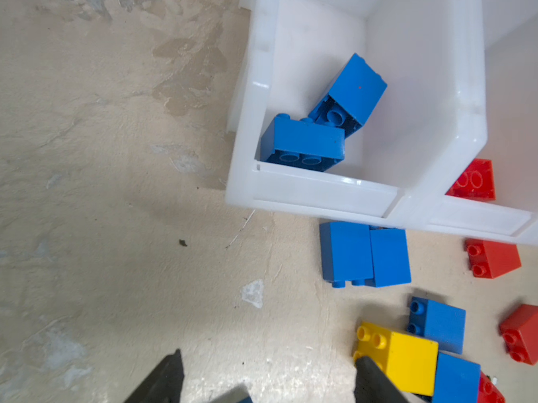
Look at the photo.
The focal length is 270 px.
Compute the lateral displacement of the blue brick located at (437, 321) from the center of the fingertips. A rough figure will do. Answer in a sentence.

That's 127 millimetres right.

Is the closest approach of the TCP's axis to the yellow lego located at (403, 354) within 50 millimetres?

No.

lateral delta fingertips to the red lego located at (527, 334)
A rough figure will do. Answer in a sentence.

It comes to 219 millimetres right.

How far is it, along the gripper's heading, from the fingertips to the red lego located at (527, 334)? A rough figure will do. Tell me briefly.

Close to 97 millimetres.

